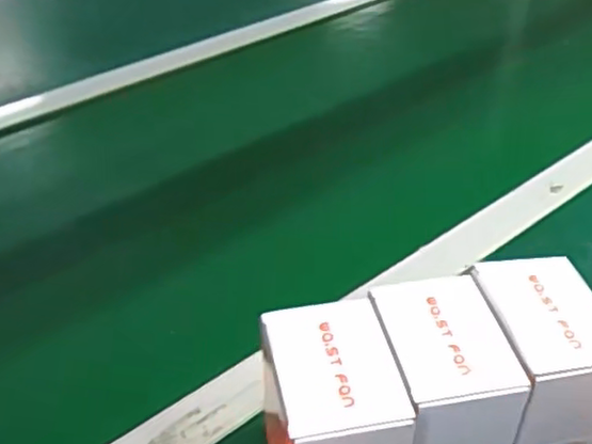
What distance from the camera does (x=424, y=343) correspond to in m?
0.379

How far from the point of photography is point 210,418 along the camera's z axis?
18.35 inches

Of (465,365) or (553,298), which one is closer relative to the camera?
(465,365)

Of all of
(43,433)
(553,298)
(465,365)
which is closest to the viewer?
(465,365)

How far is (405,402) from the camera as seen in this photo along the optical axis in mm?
350

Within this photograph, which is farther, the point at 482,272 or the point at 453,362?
the point at 482,272

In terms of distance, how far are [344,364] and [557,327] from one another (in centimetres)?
12.0

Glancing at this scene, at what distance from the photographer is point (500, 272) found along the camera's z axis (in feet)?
1.385

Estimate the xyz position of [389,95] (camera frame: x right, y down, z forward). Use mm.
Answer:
(159, -212, 1224)

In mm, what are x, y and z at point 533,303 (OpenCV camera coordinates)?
(134, 46, 402)

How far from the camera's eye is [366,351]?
1.232 ft

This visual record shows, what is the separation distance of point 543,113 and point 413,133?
22.7cm

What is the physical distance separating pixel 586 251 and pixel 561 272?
185mm

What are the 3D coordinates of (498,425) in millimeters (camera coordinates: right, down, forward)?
(109, 109, 381)

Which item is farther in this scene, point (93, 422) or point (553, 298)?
point (93, 422)

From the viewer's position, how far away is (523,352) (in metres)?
0.373

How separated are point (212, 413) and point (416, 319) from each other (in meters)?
0.160

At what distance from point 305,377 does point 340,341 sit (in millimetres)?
32

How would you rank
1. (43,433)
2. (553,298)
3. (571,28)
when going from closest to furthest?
1. (553,298)
2. (43,433)
3. (571,28)

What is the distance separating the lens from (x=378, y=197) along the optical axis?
1.223m

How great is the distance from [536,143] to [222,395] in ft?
3.118

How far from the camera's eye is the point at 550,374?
364 millimetres

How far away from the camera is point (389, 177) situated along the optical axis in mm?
1230
